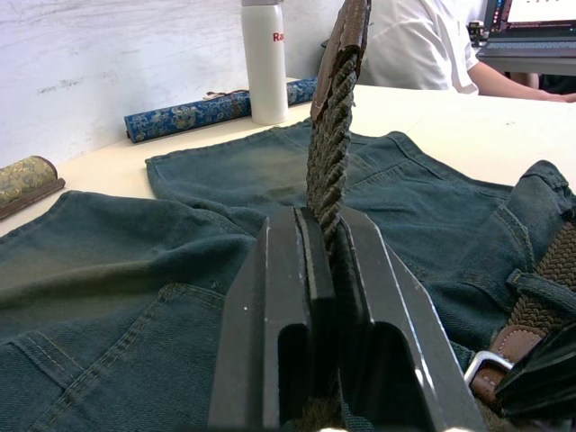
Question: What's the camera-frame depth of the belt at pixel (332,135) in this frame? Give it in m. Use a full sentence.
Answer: The range from the camera to the belt at pixel (332,135) is 0.077 m.

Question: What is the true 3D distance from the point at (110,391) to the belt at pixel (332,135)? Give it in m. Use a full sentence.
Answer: The estimated distance from the belt at pixel (332,135) to the point at (110,391) is 0.205 m.

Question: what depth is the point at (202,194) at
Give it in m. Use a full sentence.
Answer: The photo places the point at (202,194) at a depth of 0.374 m.

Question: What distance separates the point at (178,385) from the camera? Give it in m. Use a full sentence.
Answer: In camera coordinates, the point at (178,385) has a depth of 0.203 m.

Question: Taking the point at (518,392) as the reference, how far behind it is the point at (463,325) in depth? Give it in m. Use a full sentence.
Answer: The extra depth of the point at (463,325) over the point at (518,392) is 0.059 m.

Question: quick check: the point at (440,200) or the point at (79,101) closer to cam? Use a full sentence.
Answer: Of the point at (79,101) and the point at (440,200), the one nearer the lens is the point at (440,200).

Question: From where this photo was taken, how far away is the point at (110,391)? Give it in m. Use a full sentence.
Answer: The distance from the camera to the point at (110,391) comes out to 0.201 m.

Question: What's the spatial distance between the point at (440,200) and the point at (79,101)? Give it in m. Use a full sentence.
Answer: A string stretched from the point at (440,200) to the point at (79,101) would measure 0.507 m.

